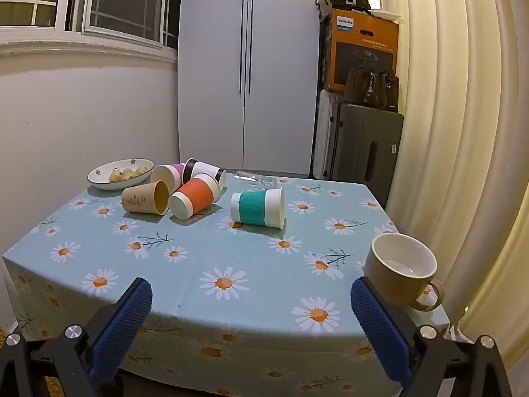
In a y-up frame laid over the photo, is the y component of the offset vector from the orange-banded paper cup at (x=202, y=191) toward the tan mug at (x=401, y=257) negative or positive? -> negative
After rotating the image 180 degrees, would the tan mug be shown higher than the orange-banded paper cup at (x=202, y=191)? -> yes
Someone behind the camera has a finger on the tan mug. Should I tell them to slide it left or right to reach the orange-banded paper cup at (x=202, y=191)? -> left
If you stood beside the camera facing the same way as the lens, which side is the brown paper cup at (x=148, y=198) on, right or left? -> left
Would moving the gripper rightward in the image take it from the tan mug toward the brown paper cup at (x=148, y=198)? -> no
